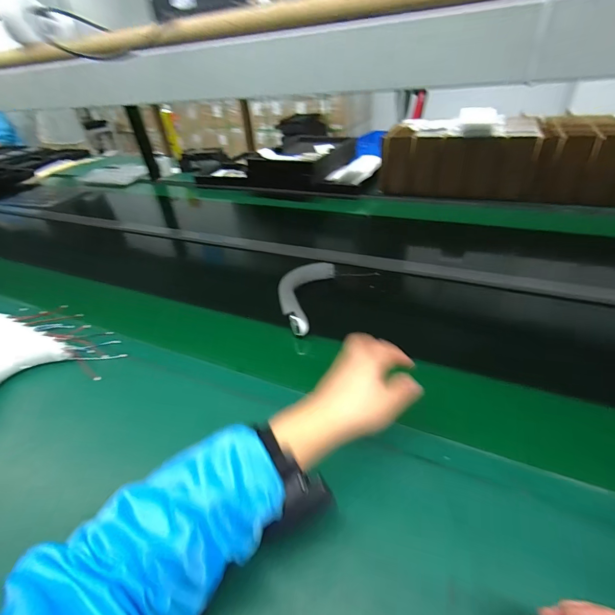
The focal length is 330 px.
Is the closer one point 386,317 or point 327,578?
point 327,578

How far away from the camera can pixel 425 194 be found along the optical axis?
117.6cm

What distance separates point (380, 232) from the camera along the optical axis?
129.8 centimetres

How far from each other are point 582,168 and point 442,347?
0.696 meters

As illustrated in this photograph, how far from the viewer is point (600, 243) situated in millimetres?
1050

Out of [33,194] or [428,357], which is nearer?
[428,357]

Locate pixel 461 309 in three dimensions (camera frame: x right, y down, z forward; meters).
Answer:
(0.339, 0.004, 0.735)

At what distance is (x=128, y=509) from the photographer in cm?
28.0

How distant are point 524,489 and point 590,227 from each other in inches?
39.96

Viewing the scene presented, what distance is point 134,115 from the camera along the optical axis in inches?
51.74

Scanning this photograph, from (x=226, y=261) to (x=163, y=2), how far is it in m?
1.823

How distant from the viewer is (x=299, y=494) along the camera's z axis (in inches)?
12.96

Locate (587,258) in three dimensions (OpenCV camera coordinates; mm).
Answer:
(911, -160, 1085)

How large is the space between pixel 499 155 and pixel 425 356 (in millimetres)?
691

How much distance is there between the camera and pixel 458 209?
1163 mm

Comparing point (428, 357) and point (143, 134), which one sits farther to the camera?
point (143, 134)

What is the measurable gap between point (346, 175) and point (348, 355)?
105.1cm

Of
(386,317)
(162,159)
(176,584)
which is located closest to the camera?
(176,584)

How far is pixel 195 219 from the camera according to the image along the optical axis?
187.7cm

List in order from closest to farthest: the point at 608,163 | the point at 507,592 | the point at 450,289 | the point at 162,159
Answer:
the point at 507,592, the point at 450,289, the point at 608,163, the point at 162,159

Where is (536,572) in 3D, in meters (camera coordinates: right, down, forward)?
(0.229, 0.265, 0.334)

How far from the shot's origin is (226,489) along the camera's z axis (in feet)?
0.929

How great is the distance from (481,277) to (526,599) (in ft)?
3.615
